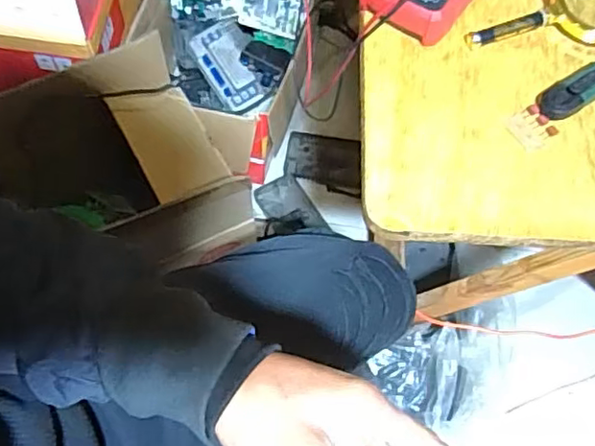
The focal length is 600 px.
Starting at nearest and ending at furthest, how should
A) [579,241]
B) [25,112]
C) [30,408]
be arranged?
1. [30,408]
2. [579,241]
3. [25,112]

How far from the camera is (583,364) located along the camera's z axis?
0.984 meters

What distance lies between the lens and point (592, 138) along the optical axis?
0.516 meters

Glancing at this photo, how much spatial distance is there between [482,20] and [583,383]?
675 mm

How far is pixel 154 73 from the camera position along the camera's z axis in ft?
2.482

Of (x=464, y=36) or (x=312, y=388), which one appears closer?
(x=312, y=388)

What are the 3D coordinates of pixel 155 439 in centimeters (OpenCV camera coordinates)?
(-11.5, 17.6, 47.5)

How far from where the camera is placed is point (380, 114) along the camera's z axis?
0.519 meters

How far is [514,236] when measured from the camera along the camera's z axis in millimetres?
468

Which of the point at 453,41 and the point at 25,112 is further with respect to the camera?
the point at 25,112

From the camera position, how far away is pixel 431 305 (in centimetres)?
85.9

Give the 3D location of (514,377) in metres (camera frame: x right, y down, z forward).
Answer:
(0.358, 0.256, 0.971)

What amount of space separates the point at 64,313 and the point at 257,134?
2.345 ft

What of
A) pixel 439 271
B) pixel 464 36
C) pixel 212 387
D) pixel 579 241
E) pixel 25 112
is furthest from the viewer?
pixel 439 271

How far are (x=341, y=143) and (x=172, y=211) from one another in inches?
21.82

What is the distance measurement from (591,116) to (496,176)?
10.9 cm

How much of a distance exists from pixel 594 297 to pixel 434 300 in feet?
1.236

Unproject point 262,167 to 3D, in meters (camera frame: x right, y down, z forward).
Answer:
(-0.062, -0.095, 1.084)

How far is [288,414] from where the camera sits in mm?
292

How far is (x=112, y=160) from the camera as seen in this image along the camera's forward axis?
2.538 feet

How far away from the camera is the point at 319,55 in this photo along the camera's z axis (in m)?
1.300

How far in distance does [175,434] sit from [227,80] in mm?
673

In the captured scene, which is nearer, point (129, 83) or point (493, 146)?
point (493, 146)
